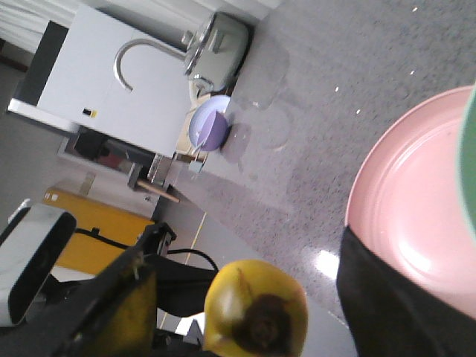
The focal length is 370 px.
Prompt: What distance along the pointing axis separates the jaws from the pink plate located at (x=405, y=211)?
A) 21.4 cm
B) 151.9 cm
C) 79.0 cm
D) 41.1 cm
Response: A)

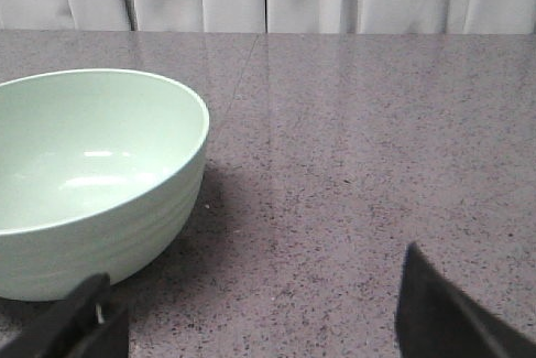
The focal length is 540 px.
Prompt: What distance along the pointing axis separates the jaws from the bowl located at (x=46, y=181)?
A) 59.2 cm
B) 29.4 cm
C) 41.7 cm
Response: B)

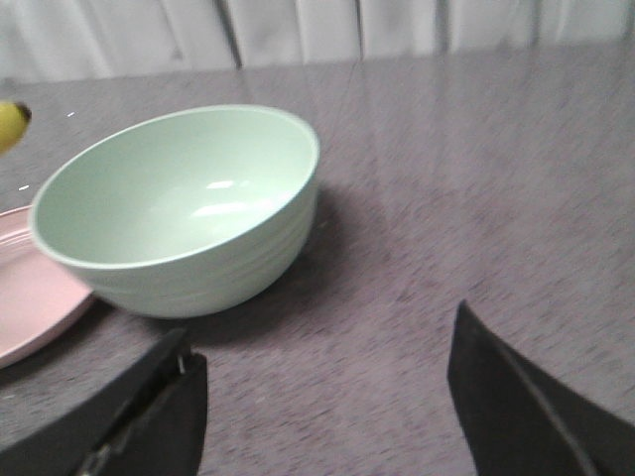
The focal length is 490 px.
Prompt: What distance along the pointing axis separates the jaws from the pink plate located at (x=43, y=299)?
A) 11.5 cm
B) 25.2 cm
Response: B)

